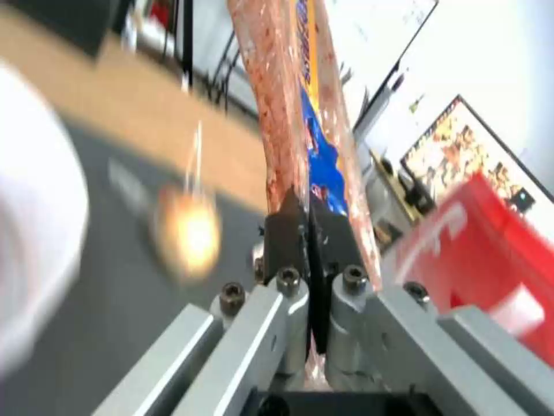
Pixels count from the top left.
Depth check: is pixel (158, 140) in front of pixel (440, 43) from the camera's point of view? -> Yes
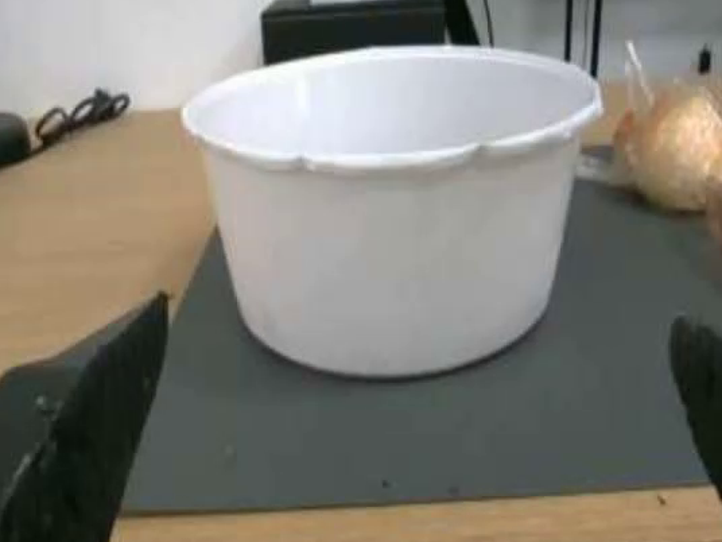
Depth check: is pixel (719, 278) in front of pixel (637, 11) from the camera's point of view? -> Yes
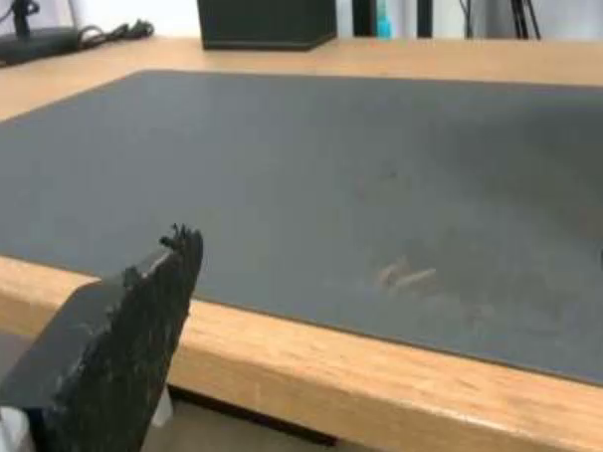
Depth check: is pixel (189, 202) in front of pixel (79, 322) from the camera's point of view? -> No
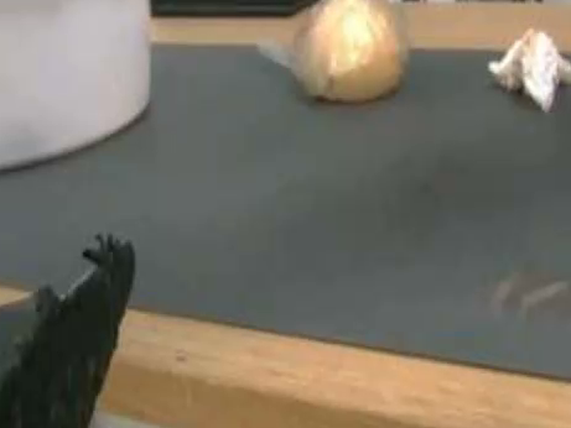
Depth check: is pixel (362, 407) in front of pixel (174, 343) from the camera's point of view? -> Yes
